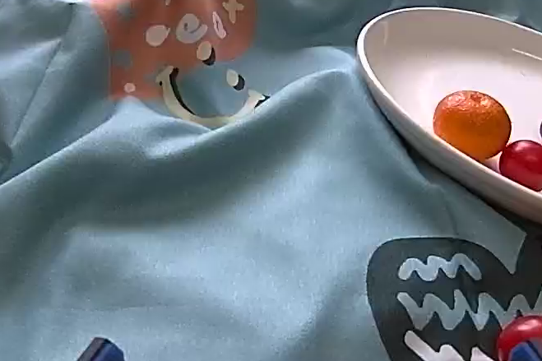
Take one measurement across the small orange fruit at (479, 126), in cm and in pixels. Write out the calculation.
True span ≈ 4.4 cm
Opposite edges: (440, 101), (507, 143)
Span in the image = √((507 - 440)² + (143 - 101)²) = 79 px
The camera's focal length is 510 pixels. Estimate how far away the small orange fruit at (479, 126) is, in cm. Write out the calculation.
Depth = focal length · true span / span in the image = 510 · 4.4 / 79 = 28.4 cm
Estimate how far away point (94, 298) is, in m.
0.182
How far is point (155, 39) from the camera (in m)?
0.291
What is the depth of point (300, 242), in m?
0.224
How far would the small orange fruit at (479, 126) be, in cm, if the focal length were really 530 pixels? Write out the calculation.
Depth = focal length · true span / span in the image = 530 · 4.4 / 79 = 29.5 cm
